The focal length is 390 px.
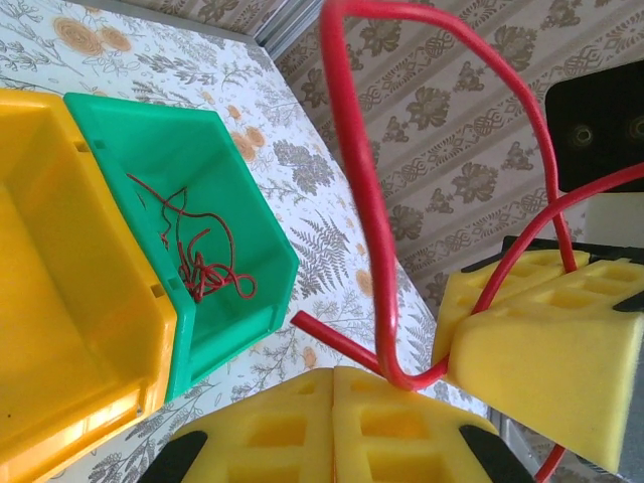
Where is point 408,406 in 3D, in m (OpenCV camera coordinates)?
(0.015, 0.030, 0.071)

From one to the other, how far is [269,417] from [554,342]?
6.1 centimetres

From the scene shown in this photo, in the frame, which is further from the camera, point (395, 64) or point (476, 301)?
point (395, 64)

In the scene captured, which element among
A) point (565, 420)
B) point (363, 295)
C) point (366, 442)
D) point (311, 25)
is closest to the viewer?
point (366, 442)

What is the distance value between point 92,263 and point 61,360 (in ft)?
0.198

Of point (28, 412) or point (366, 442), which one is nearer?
point (366, 442)

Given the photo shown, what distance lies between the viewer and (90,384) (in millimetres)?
227

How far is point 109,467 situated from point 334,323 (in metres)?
0.259

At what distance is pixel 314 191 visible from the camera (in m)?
0.542

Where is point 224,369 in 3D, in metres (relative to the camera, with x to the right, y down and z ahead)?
(-0.078, 0.099, 0.305)

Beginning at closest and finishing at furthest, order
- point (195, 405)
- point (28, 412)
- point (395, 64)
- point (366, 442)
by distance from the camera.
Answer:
point (366, 442) → point (28, 412) → point (195, 405) → point (395, 64)

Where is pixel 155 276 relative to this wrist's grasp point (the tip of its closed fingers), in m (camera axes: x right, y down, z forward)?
(-0.091, -0.016, 0.112)

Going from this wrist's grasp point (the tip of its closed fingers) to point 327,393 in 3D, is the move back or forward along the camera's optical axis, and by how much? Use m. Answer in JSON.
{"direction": "back", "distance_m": 0.018}

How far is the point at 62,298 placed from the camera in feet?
0.772

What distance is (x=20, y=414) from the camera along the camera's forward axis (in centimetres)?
19.8

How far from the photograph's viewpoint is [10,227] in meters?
0.233

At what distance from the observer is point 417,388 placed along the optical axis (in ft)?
0.261

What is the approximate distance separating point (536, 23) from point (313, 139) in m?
0.345

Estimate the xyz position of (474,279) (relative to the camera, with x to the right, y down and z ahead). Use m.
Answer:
(0.044, 0.011, 0.115)

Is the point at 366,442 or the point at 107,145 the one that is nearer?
the point at 366,442

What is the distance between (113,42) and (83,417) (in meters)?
0.351

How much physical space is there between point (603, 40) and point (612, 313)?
0.578m

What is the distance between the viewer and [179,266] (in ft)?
1.018

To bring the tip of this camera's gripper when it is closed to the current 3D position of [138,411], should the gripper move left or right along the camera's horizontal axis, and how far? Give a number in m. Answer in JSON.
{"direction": "left", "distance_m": 0.103}

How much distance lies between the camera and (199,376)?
0.247 m

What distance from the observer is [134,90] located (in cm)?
36.9

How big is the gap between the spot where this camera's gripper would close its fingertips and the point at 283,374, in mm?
269
